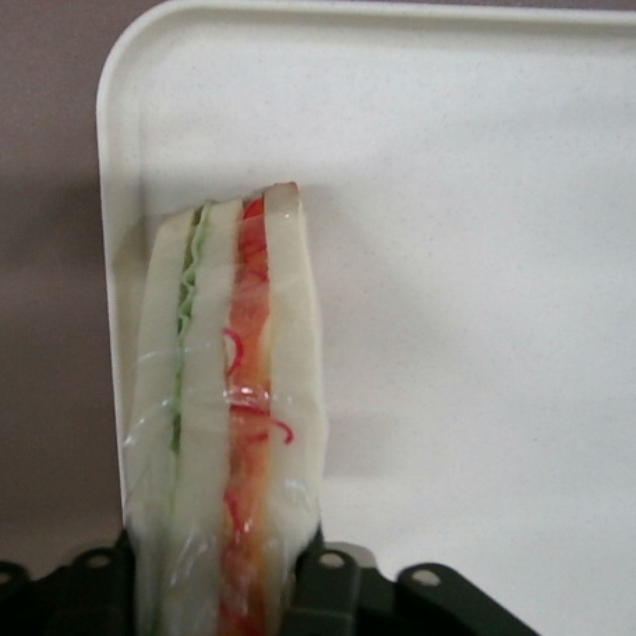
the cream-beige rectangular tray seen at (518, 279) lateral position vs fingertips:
10.1 cm right
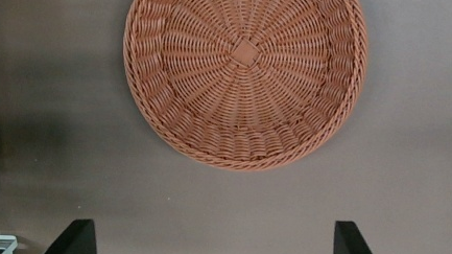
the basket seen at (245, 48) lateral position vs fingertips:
1.1 cm right
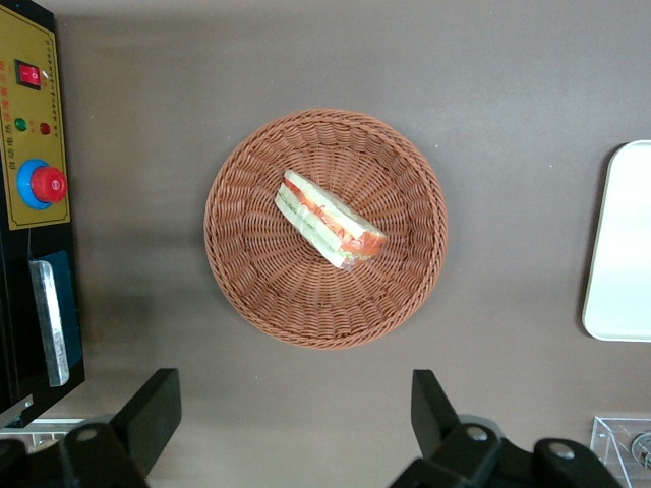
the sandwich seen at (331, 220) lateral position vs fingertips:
1.7 cm right
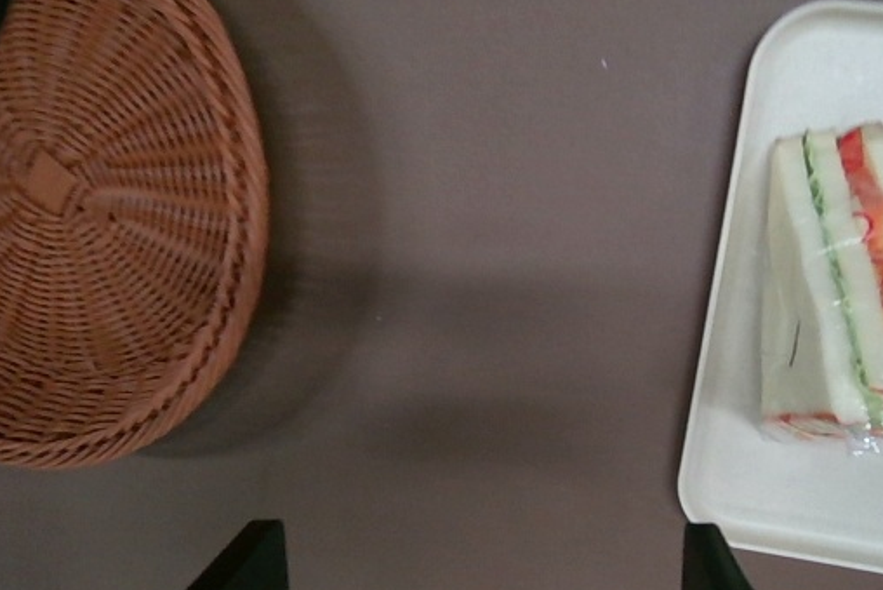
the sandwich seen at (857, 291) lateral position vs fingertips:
13.4 cm right
